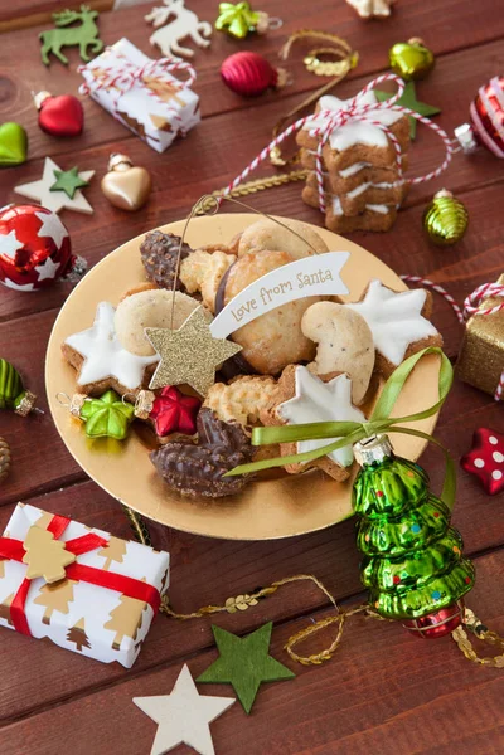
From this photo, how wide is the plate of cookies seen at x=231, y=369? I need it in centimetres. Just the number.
23.8
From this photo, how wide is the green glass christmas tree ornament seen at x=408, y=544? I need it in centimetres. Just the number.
5.7
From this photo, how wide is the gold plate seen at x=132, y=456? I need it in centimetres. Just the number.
23.4
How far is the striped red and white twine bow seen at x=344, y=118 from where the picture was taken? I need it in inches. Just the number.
36.6
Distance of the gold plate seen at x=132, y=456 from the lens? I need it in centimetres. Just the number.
83.5
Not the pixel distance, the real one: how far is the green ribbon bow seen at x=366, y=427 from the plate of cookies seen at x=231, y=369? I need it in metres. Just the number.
0.119
